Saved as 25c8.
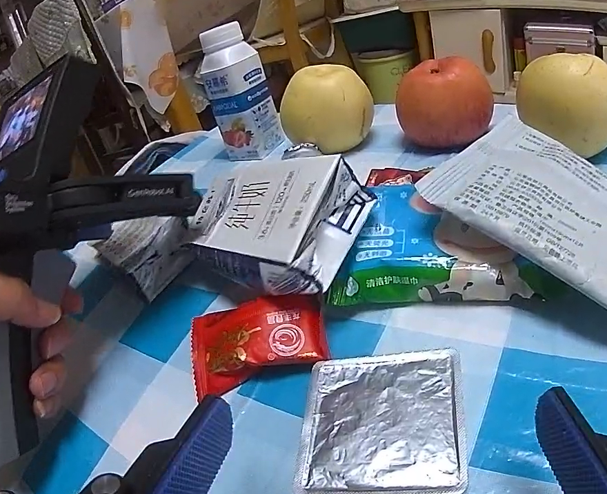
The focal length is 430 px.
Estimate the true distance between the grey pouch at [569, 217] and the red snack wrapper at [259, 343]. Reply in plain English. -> Just about 15.0 cm.
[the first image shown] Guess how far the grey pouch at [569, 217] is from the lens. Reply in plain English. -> It's roughly 15.7 cm from the lens.
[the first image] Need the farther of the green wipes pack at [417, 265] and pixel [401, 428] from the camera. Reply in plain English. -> That would be the green wipes pack at [417, 265].
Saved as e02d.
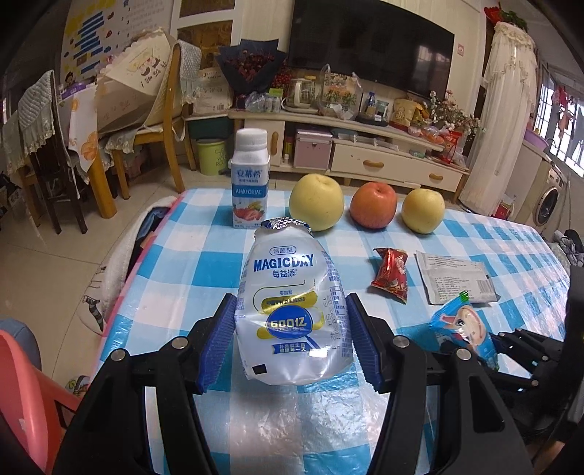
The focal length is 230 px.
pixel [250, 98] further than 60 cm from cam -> Yes.
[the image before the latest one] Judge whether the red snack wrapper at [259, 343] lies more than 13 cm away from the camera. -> Yes.
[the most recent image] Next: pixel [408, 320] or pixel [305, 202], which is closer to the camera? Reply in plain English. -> Pixel [408, 320], it seems.
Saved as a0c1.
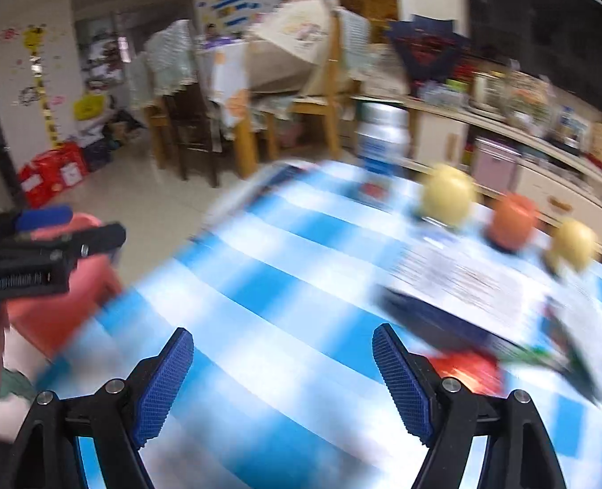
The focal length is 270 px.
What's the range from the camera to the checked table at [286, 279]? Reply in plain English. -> Estimated at 26.1 cm.
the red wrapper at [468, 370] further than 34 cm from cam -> No.
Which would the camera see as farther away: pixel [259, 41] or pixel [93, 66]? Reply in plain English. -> That would be pixel [93, 66].
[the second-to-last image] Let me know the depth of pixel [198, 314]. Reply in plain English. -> I'd say 21.1 cm.
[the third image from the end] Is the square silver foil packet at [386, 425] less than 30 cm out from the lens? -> Yes.
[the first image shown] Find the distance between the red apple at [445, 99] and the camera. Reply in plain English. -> 27.9 cm from the camera.
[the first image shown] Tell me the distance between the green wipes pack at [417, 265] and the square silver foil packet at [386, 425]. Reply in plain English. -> Around 7.4 cm.
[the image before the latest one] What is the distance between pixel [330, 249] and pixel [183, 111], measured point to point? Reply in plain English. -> 142.8 cm or so.
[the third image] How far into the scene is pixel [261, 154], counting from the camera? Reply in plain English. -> Around 163.7 cm.
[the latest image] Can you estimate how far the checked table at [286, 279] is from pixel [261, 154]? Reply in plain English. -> I'd say 151.7 cm.
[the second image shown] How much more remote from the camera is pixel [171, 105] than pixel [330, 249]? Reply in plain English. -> About 57.2 cm.
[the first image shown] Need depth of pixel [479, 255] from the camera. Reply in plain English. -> Its depth is about 17.8 cm.
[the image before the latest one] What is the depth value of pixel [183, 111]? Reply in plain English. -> Depth: 115.8 cm.
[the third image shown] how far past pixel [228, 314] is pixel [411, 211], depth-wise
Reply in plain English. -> It's 11.8 cm deeper.
